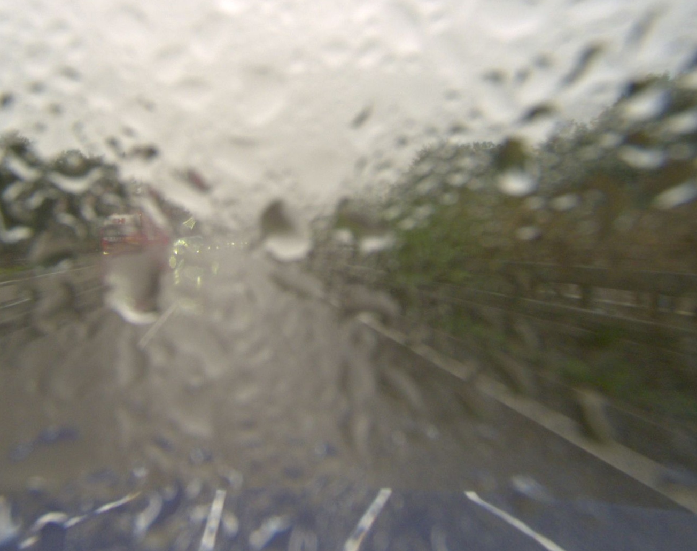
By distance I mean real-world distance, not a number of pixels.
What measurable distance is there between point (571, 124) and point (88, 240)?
5355 centimetres

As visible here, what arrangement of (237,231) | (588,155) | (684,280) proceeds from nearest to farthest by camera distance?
(237,231) < (684,280) < (588,155)

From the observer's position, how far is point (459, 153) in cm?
8468

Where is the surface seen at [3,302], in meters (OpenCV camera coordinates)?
(-9.97, 0.86, 12.16)

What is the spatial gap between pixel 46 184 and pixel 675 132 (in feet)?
204

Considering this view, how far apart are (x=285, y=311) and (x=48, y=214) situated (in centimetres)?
6085

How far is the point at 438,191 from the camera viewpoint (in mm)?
78350

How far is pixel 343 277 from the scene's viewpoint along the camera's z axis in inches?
639

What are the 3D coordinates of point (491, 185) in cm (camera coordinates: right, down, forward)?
(1556, -1081, 6318)

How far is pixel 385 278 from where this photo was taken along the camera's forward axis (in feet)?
37.5

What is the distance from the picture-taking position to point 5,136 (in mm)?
43537

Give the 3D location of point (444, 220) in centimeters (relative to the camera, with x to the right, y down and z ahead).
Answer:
(155, -101, 939)

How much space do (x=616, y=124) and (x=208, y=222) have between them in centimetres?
4812

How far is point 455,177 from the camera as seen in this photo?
73699 mm

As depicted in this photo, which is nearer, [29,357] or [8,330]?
[29,357]

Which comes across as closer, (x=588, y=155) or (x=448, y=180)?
(x=588, y=155)

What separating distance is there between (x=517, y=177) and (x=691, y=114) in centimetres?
1956

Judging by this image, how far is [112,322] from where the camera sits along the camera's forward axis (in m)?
9.38

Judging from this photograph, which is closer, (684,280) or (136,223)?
(684,280)

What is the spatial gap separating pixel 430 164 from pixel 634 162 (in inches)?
1815

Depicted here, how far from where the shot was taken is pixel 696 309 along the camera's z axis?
4736 millimetres

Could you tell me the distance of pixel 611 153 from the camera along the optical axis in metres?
43.4

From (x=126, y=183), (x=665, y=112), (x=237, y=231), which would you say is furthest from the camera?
(x=126, y=183)
